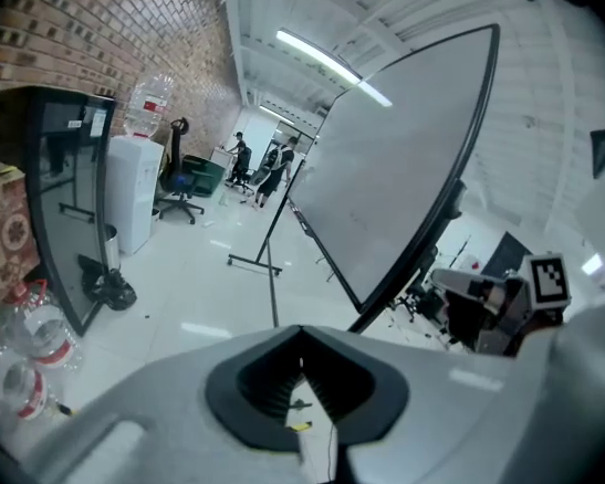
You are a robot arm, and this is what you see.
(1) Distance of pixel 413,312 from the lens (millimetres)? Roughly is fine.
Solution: 2475 mm, roughly.
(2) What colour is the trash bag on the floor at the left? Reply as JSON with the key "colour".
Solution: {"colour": "black"}
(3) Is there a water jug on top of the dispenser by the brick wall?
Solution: Yes, a clear jug is sitting on top of it.
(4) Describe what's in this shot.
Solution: A wide-angle view past a dark gripper into a white-floored workspace with a large board on a wheeled stand, a water dispenser along a brick wall, office chairs and two people in the back.
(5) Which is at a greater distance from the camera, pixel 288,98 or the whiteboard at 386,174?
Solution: The farther one is pixel 288,98.
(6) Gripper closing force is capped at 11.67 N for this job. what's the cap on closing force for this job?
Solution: The closing force is capped at 11.67 N.
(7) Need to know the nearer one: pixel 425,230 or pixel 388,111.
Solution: Pixel 425,230 is closer.
